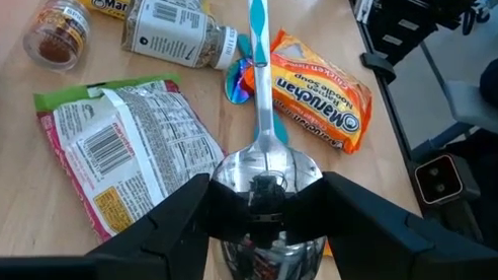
Estimate the distance from the camera to the spice bottle at x=172, y=32. I need it in millimetres. Reply in plain English. -> About 304 mm from the camera.
For my depth test, please say which of the orange noodle pack at x=321, y=95 and the packet at x=100, y=118 is the farther object. Reply in plain English. -> The orange noodle pack lies farther out.
Measure longest side of the spice bottle at x=172, y=32. I need it in millimetres. Reply in plain English. -> It's about 104 mm long.
Tell me the width of the spice bottle at x=172, y=32 in the real world. I need it in millimetres. Reply in plain English. -> I'd say 52 mm.
